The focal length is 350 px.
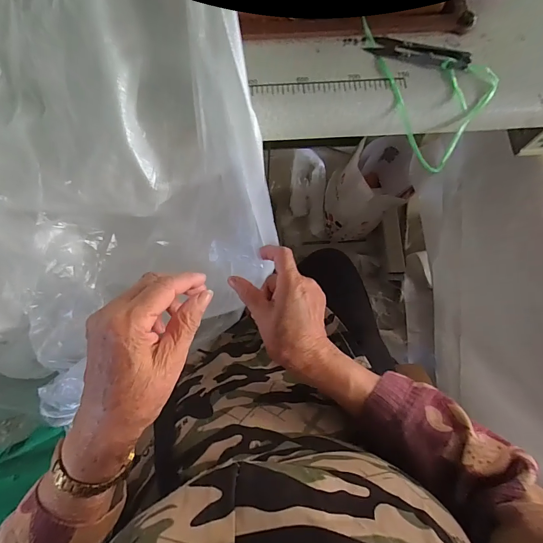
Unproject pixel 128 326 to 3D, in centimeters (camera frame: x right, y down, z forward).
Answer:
(-9.3, 3.6, 22.8)

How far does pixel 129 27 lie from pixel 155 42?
0.078 feet

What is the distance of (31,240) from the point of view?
1.151ft

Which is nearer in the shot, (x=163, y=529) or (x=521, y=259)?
(x=163, y=529)

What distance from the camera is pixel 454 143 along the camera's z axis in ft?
1.22

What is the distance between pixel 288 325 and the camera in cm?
34.0

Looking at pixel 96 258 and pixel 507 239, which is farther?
pixel 507 239

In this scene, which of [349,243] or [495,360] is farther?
[349,243]

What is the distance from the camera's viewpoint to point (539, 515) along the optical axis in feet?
0.78

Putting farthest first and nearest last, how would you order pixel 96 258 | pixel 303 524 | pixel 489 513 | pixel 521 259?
pixel 521 259 → pixel 96 258 → pixel 489 513 → pixel 303 524

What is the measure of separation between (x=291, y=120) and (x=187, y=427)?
324 mm

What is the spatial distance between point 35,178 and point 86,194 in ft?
0.15

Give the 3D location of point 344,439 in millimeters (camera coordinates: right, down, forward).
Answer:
(69, 159, 333)

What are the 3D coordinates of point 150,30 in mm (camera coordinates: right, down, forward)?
(-112, -223, 327)

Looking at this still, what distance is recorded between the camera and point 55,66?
0.32 m

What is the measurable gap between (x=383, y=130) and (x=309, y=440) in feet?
1.03

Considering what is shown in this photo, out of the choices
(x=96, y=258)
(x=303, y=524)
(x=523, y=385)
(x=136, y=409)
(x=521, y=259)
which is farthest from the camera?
(x=521, y=259)

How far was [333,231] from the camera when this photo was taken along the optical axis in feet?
3.36

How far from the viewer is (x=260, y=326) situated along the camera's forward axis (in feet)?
1.16

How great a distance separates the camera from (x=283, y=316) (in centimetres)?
34.0

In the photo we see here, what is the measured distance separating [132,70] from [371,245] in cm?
81.2

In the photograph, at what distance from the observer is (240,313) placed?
0.39m

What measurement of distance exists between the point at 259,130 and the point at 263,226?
0.315ft
